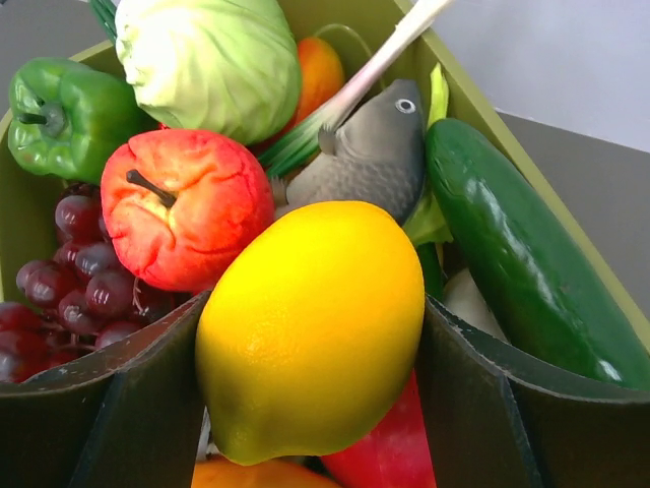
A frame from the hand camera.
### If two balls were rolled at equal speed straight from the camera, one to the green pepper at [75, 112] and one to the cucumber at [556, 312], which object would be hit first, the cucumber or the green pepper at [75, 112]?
the cucumber

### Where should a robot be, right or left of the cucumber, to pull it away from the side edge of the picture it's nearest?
left

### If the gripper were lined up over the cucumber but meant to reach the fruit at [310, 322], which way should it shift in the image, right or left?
left

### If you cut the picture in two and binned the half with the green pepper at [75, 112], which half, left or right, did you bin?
left

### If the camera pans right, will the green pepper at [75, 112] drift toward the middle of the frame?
no

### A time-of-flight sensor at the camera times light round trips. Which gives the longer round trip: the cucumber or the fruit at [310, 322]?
the cucumber

